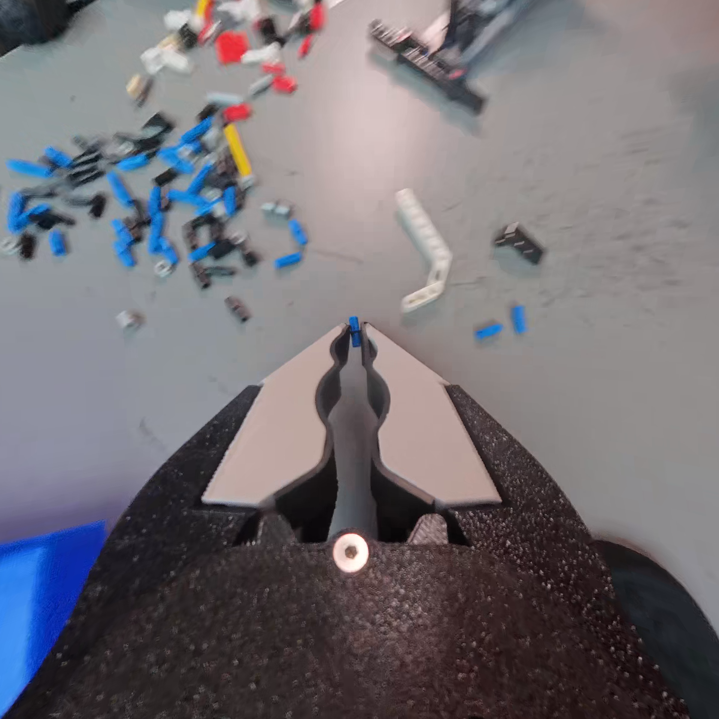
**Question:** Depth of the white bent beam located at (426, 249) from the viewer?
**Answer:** Roughly 18.8 cm

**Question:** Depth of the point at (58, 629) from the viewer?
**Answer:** Roughly 9.8 cm

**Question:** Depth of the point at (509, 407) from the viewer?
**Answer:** Roughly 17.0 cm

